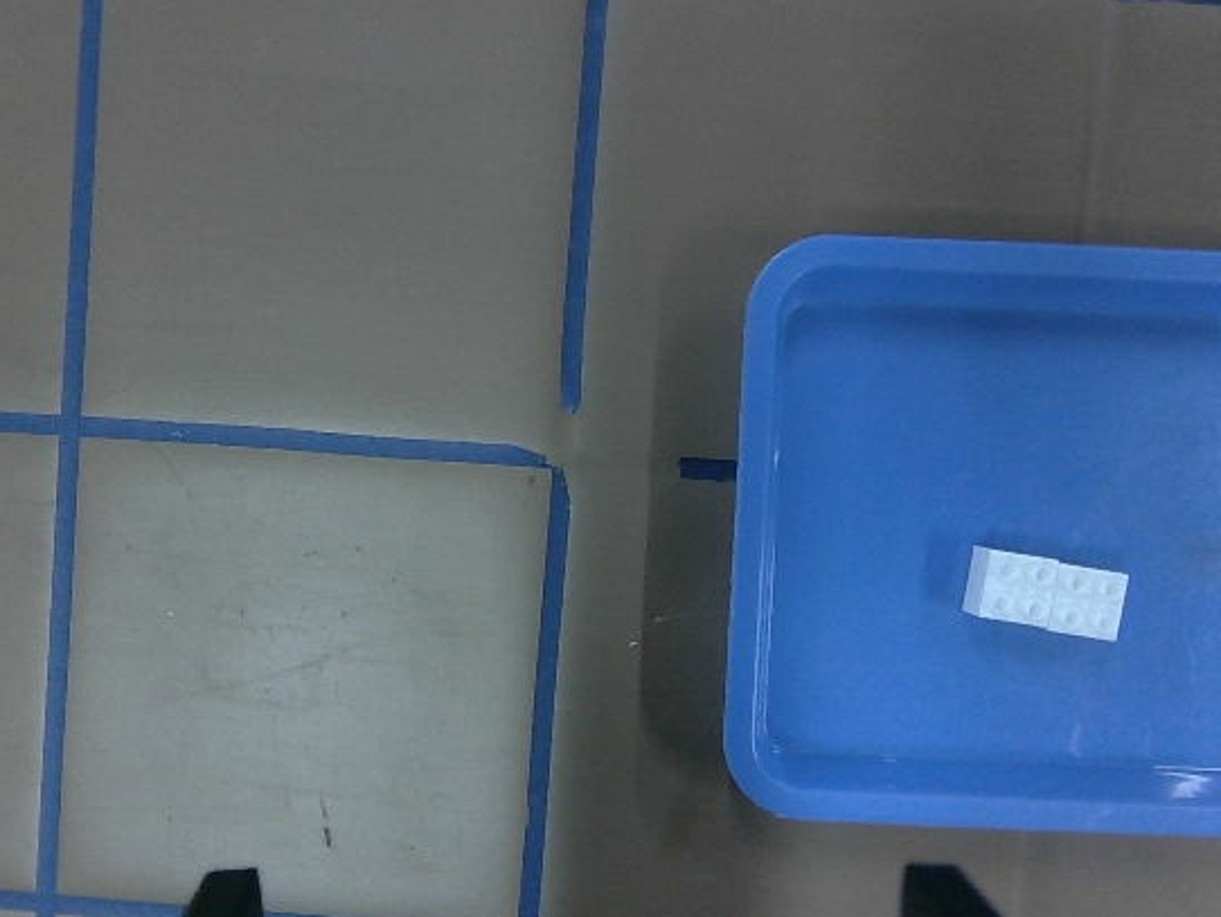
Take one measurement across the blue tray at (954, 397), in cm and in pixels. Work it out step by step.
Physical size ≈ 26.3 cm
Edge pixels: (971, 826), (992, 245)
Apparent size = √((992 − 971)² + (826 − 245)²) = 581 px
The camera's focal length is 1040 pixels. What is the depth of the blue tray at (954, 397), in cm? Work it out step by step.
Depth = focal length × physical size / apparent size = 1040 × 26.3 / 581 = 47.1 cm
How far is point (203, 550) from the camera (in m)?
0.512
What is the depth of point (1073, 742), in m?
0.504
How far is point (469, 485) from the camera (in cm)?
50.7
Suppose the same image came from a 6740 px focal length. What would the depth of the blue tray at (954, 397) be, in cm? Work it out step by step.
Depth = focal length × physical size / apparent size = 6740 × 26.3 / 581 = 305.1 cm
